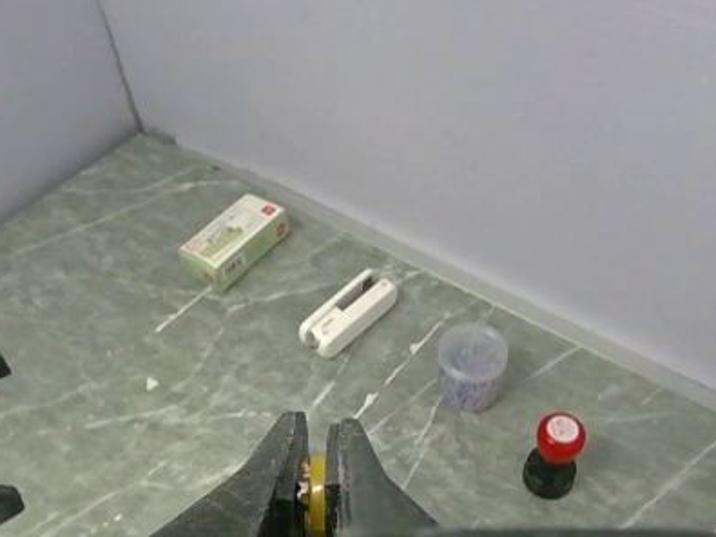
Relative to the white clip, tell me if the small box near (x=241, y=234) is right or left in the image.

Left.

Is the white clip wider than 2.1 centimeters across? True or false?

True.

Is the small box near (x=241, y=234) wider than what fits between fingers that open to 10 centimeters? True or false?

False.

